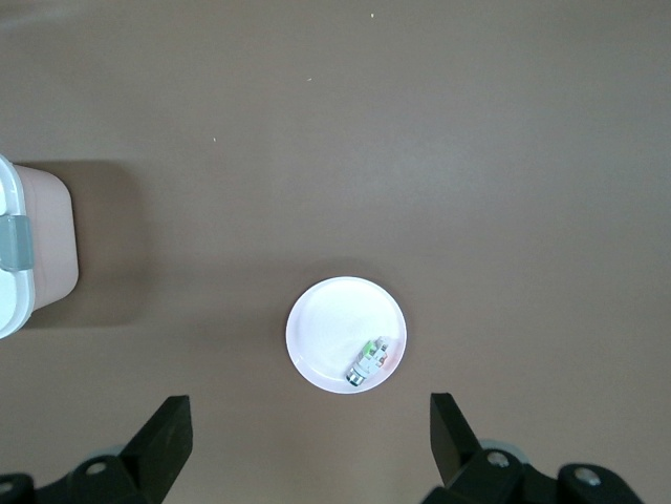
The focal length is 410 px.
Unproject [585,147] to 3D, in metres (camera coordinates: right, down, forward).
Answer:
(0.370, -0.159, 0.601)

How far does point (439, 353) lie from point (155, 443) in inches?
22.53

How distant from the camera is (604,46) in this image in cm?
58.4

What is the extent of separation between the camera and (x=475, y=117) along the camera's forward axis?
1.961 feet

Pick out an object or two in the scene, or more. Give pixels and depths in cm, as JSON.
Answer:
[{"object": "pink plate", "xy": [330, 327], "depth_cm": 63.3}]

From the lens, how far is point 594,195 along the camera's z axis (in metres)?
0.609

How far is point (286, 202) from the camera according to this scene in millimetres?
616

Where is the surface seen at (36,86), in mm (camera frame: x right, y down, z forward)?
(-449, -249, 599)

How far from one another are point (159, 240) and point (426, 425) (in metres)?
0.514

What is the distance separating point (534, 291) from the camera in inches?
24.69

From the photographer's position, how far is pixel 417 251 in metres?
0.622

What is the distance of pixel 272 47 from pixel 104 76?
0.253 metres

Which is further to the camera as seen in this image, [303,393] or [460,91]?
[303,393]

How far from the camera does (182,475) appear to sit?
2.189 feet

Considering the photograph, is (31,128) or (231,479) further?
(231,479)

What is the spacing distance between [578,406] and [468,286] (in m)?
0.271

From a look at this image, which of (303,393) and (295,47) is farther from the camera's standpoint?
(303,393)

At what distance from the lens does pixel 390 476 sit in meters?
0.665
